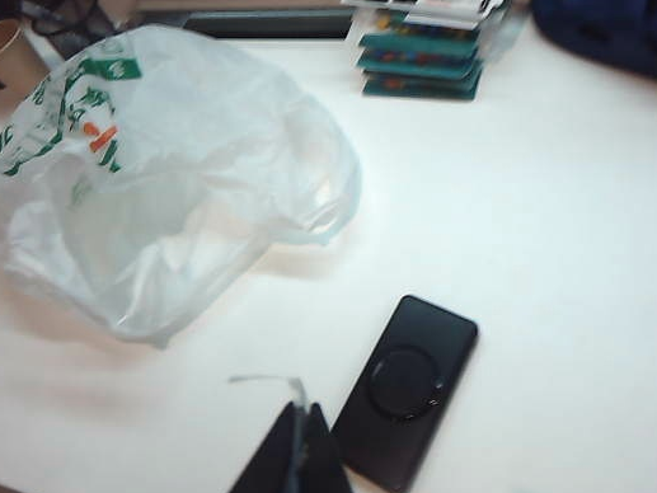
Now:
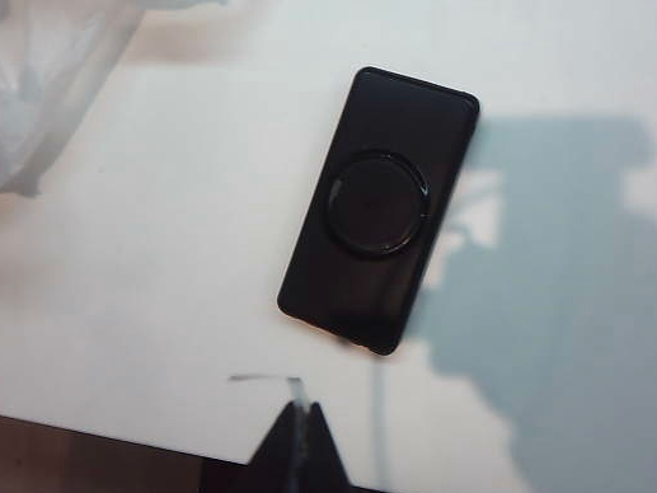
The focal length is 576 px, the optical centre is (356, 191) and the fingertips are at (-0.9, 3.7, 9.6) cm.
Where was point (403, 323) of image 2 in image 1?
[413, 473]
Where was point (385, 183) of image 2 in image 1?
[412, 368]
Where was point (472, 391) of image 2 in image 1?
out of view
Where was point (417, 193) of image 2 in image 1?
[432, 379]
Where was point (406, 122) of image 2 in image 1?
[430, 331]
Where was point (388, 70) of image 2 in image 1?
[422, 299]
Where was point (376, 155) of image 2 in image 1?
[409, 349]
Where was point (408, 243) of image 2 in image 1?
[421, 413]
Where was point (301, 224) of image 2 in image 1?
[352, 387]
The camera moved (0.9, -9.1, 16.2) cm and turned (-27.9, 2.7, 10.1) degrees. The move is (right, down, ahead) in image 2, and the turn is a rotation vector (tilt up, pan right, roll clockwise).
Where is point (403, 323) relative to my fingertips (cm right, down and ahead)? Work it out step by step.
In image 1: (413, 473)
Lens distortion: small
Corrected for the turn = (413, 473) rotated by (27.9, -2.7, -10.1) degrees = (401, 163)
Shift in y = 163 - 323 = -160 px
Pixels from centre = 163 - 191 = -28 px
Depth = (focal length × move down - pixels from centre × move ahead) / shift = (576 × (-9.1) - (-28) × 16.2) / (-160) = (-5241.6 - (-453.6)) / (-160) = -4788 / (-160) = 29.9 cm
Right of the camera = (x - centre x) × depth / focal length = (403 - 356) × 29.9 / 576 = 2.4 cm
Down from the camera = (y - centre y) × depth / focal length = (323 - 191) × 29.9 / 576 = 6.9 cm
Offset = (right, down, depth) - fingertips = (2.4, 6.9, 29.9) - (-0.9, 3.7, 9.6) = (3.3, 3.2, 20.3) cm
Is that point where the fingertips would close? no
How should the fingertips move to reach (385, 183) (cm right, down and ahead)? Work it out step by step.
In image 1: (412, 368)
Lens distortion: small
Corrected for the turn = (412, 368) rotated by (27.9, -2.7, -10.1) degrees = (388, 72)
Shift in y = 72 - 183 = -111 px
Pixels from centre = 72 - 191 = -119 px
Depth = (focal length × move down - pixels from centre × move ahead) / shift = (576 × (-9.1) - (-119) × 16.2) / (-111) = (-5241.6 - (-1927.8)) / (-111) = -3313.8 / (-111) = 29.9 cm
Right of the camera = (x - centre x) × depth / focal length = (385 - 356) × 29.9 / 576 = 1.5 cm
Down from the camera = (y - centre y) × depth / focal length = (183 - 191) × 29.9 / 576 = -0.4 cm
Offset = (right, down, depth) - fingertips = (1.5, -0.4, 29.9) - (-0.9, 3.7, 9.6) = (2.4, -4.1, 20.3) cm
Is that point where the fingertips would close? no
